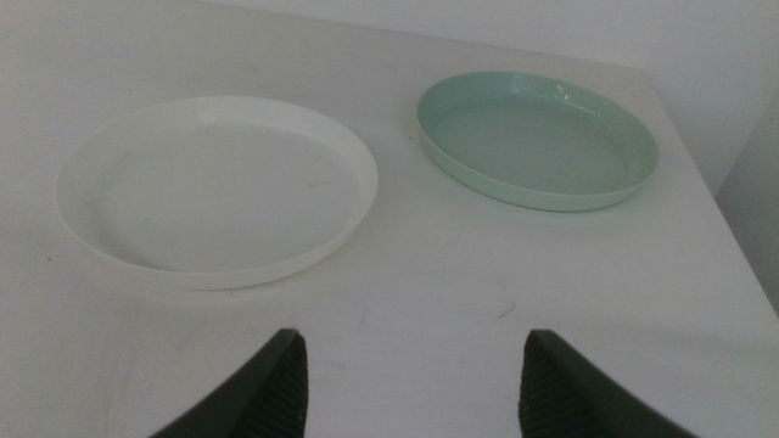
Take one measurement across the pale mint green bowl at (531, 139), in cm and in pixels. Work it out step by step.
Real span ≈ 18.0 cm
Edge pixels: (418, 112), (653, 171)
Apparent span = √((653 − 418)² + (171 − 112)²) = 242 px
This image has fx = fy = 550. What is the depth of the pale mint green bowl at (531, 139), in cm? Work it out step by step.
Depth = focal length × real span ÷ apparent span = 550 × 18.0 ÷ 242 = 40.9 cm
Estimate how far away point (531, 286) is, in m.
0.315
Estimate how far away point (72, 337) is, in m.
0.259
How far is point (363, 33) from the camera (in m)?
0.586
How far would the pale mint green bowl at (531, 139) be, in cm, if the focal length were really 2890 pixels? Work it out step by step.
Depth = focal length × real span ÷ apparent span = 2890 × 18.0 ÷ 242 = 215.0 cm
